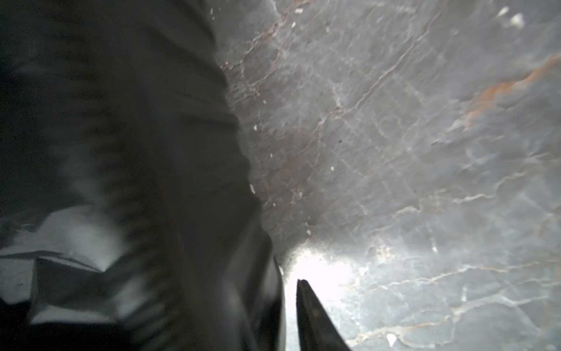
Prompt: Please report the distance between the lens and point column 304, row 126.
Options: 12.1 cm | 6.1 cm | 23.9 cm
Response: 12.1 cm

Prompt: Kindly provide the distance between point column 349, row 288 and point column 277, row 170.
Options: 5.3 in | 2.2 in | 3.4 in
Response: 3.4 in

